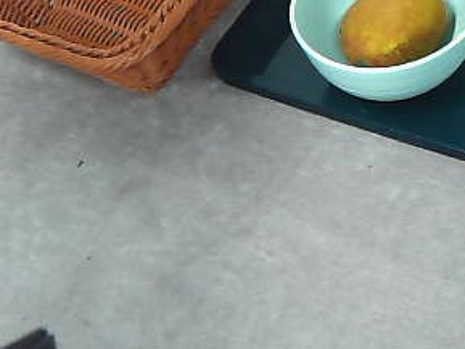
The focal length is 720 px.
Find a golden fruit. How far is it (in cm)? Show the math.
Location: (395, 21)
Edges: (340, 43), (445, 1)
Span in pixels = √((445 - 340)² + (43 - 1)²) = 113 px
Physical span ≈ 7.0 cm
Depth = focal length · physical span / span in pixels = 720 · 7.0 / 113 = 44.6 cm
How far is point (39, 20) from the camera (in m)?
0.567
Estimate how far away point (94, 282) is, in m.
0.433
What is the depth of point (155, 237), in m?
0.444
